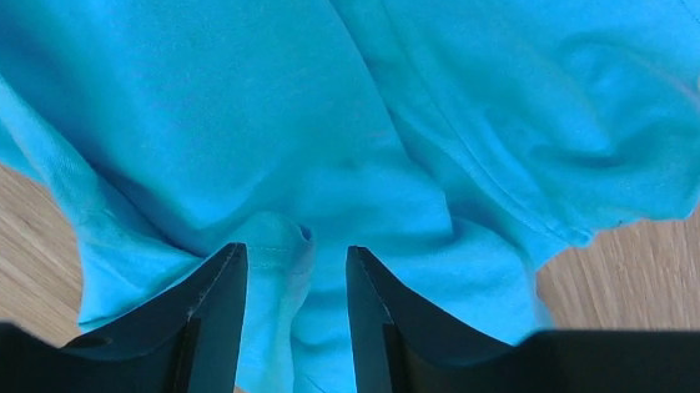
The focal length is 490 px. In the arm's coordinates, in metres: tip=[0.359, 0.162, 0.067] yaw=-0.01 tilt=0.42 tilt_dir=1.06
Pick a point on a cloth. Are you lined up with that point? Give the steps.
Cloth: at (446, 85)
Where the gripper would land: (280, 216)
Offset right in the picture ≈ 0.063 m
Offset up in the picture ≈ 0.040 m
Picture right, in the arm's axes = (cos(yaw), sin(yaw)) = (cos(-0.01), sin(-0.01)) = (1.000, -0.010)
Picture up, in the arm's axes = (-sin(yaw), cos(yaw)) = (0.010, 1.000)
Move = offset right · picture right + offset up · picture up = 0.063 · (1.000, -0.010) + 0.040 · (0.010, 1.000) = (0.063, 0.039) m
Target = tip + move = (0.359, 0.162) + (0.063, 0.039) = (0.422, 0.201) m
Length of the move = √(0.063² + 0.039²) = 0.074 m
Lined up (within 0.02 m)? 0.074 ≥ 0.02, so no
